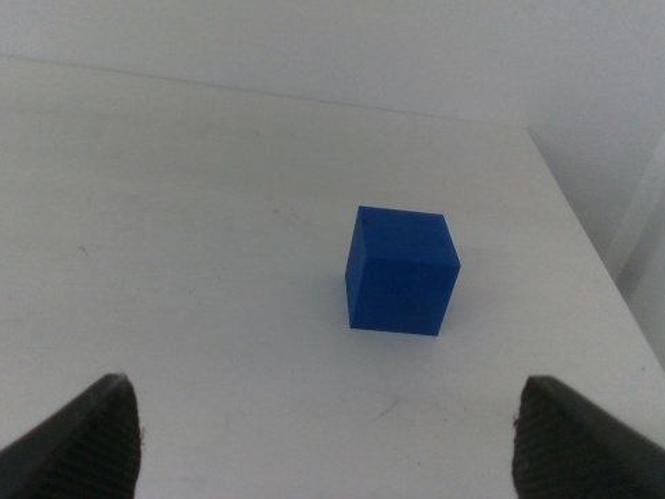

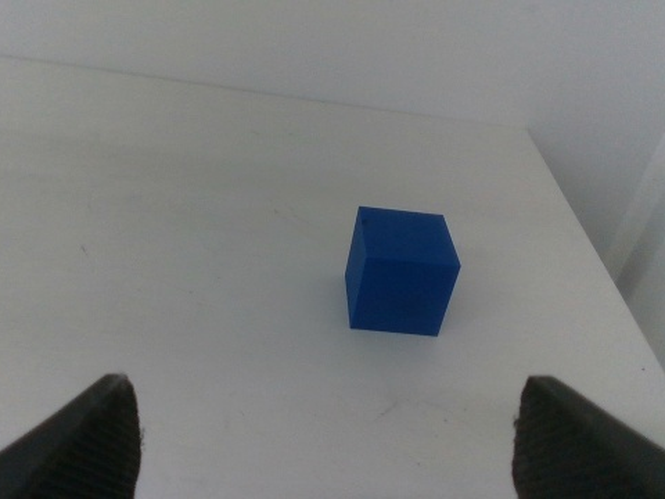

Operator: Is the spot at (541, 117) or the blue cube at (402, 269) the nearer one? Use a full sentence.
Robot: Weighing the spot at (541, 117) against the blue cube at (402, 269) for camera distance, the nearer is the blue cube at (402, 269).
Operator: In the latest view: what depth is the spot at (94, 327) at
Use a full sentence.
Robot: The camera is separated from the spot at (94, 327) by 329 millimeters.
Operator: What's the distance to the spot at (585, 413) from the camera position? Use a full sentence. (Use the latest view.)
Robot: The spot at (585, 413) has a depth from the camera of 101 millimeters.
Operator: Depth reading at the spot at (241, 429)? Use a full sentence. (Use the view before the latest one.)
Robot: The z-distance from the camera to the spot at (241, 429) is 293 millimeters.
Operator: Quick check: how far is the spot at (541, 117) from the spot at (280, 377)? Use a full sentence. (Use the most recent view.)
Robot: A string stretched from the spot at (541, 117) to the spot at (280, 377) would measure 444 millimeters.
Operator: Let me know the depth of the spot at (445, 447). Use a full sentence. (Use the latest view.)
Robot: From where the picture was taken, the spot at (445, 447) is about 304 millimeters away.
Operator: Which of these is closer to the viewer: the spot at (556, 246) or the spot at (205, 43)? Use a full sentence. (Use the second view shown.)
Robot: Between the spot at (556, 246) and the spot at (205, 43), the lens is nearest to the spot at (556, 246).
